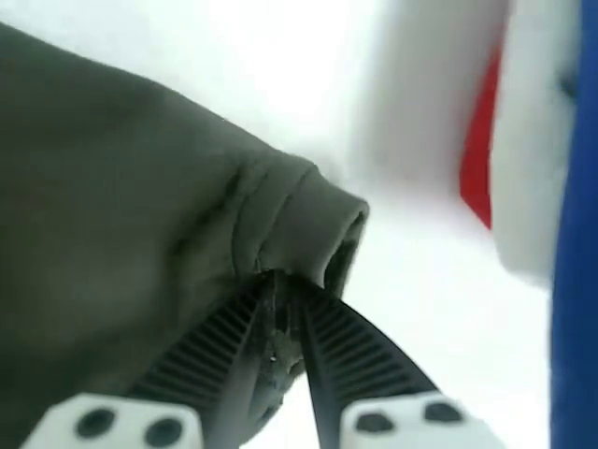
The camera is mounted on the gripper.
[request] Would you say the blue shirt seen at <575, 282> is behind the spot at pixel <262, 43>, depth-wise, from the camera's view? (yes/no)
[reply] no
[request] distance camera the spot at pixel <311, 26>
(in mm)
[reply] 124 millimetres
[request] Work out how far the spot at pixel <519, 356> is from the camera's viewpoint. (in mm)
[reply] 150 millimetres
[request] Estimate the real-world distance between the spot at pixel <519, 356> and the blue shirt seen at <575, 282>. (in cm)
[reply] 8.7 centimetres
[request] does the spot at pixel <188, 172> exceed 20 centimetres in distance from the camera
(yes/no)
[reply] no
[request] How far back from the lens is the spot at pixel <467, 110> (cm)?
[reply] 13.2 centimetres
